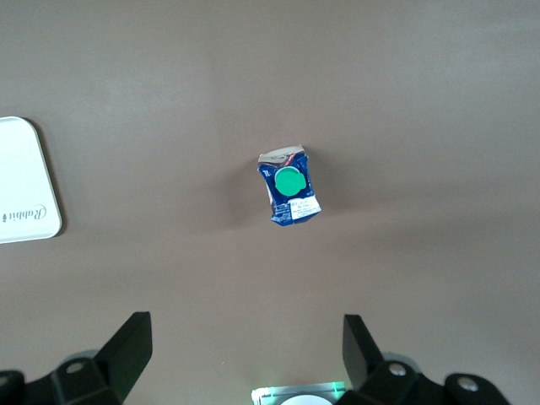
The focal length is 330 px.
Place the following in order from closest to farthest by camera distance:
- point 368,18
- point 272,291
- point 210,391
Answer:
point 368,18 < point 272,291 < point 210,391

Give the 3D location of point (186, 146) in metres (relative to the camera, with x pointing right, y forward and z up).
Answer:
(-0.148, 0.566, 0.100)

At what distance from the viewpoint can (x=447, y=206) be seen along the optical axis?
580mm

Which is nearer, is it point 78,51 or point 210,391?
point 78,51

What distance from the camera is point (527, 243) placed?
593 millimetres

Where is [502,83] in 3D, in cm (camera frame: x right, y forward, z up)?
(37.7, 52.8, 19.7)

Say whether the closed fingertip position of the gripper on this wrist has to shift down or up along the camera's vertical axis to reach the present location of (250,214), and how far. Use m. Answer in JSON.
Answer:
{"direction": "up", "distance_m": 0.040}

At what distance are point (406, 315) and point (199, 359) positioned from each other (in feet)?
1.399

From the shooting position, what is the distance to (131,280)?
24.82 inches

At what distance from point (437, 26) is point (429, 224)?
12.94 inches

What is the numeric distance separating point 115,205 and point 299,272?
1.193 ft

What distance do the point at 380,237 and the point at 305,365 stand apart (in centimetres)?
31.0

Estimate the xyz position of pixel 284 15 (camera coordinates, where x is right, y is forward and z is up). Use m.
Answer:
(0.020, 0.513, 0.298)

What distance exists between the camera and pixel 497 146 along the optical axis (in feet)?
1.813

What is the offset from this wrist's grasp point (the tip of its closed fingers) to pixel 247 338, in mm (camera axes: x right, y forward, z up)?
(-38, 492, -212)

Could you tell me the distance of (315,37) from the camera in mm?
519

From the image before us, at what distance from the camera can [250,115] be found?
0.551 meters

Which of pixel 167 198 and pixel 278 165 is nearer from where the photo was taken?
pixel 278 165

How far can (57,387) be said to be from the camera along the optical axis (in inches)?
3.85

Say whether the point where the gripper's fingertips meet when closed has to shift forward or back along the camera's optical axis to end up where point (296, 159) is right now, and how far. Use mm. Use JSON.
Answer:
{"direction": "forward", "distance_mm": 228}

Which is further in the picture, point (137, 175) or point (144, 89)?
point (137, 175)

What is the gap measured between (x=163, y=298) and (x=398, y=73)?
588mm

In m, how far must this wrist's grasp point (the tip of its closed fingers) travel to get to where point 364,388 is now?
0.078

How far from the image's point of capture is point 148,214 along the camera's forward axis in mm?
598

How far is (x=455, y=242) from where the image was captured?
596 millimetres

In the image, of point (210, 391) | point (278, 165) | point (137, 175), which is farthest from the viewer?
point (210, 391)

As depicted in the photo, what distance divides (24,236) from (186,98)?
0.407m
